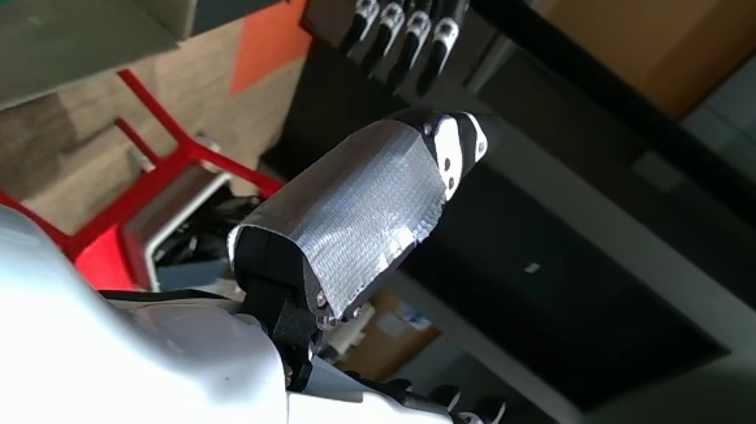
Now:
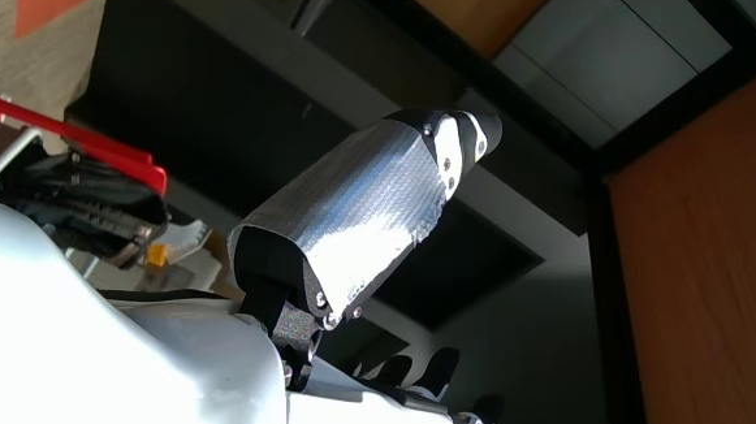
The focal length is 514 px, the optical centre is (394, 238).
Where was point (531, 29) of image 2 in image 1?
[730, 87]
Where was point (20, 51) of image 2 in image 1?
[231, 107]
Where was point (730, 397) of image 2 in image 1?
out of view
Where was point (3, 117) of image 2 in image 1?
[205, 163]
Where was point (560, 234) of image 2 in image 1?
[755, 325]
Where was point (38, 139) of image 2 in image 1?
[228, 182]
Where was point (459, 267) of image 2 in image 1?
[623, 345]
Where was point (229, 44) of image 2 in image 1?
[403, 102]
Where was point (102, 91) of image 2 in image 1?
[290, 142]
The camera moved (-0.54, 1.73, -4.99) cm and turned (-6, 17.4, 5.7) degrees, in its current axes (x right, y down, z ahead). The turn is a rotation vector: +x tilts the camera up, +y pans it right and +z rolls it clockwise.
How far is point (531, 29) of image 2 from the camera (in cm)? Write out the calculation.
Same point in image 1: (730, 87)
Lens distortion: small
Without the rotation = (730, 87) rotated by (6, -17.4, -5.7) degrees = (530, 28)
Disparity in x = 530 - 531 = -1 px, too small to triangulate
Depth ≈ 205.8 cm
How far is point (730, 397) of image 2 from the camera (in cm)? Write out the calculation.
Same point in image 1: out of view, so can't triangulate
Depth ≈ 46.0 cm
